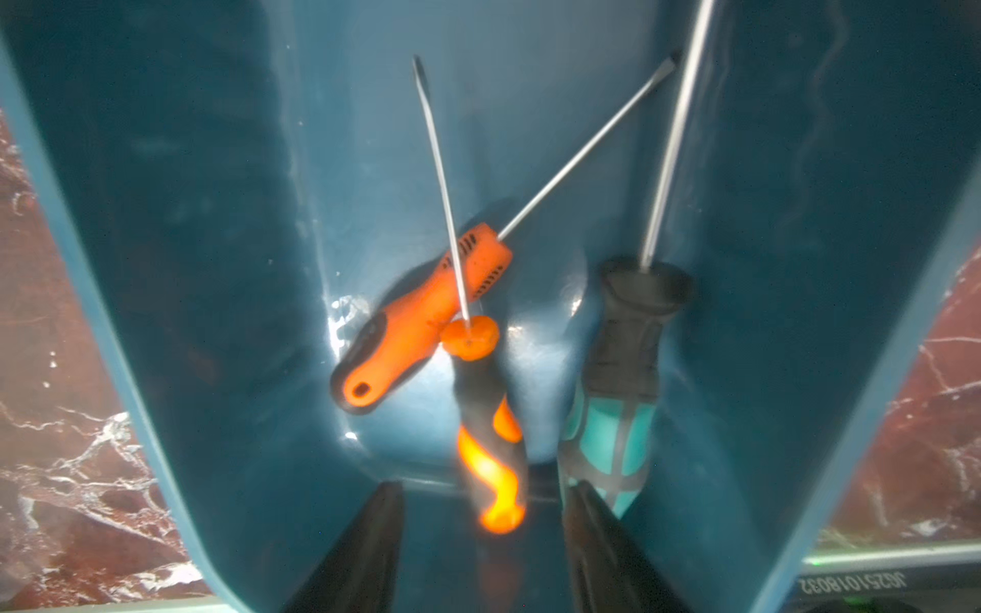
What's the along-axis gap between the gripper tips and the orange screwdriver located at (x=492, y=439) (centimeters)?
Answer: Approx. 3.2 cm.
